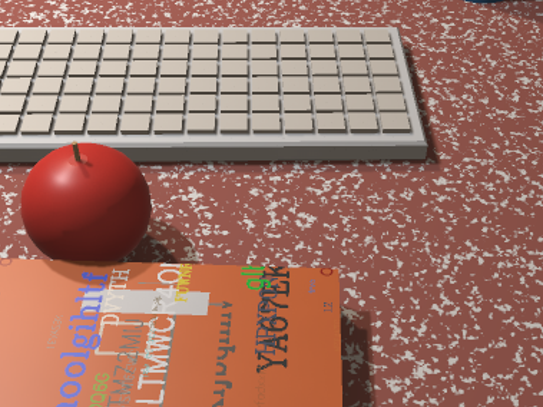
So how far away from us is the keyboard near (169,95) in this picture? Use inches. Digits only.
20.2
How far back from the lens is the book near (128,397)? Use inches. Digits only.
13.5
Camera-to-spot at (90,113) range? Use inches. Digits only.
19.9
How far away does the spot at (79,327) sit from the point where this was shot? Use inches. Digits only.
14.6
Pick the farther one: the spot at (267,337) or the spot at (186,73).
spot at (186,73)
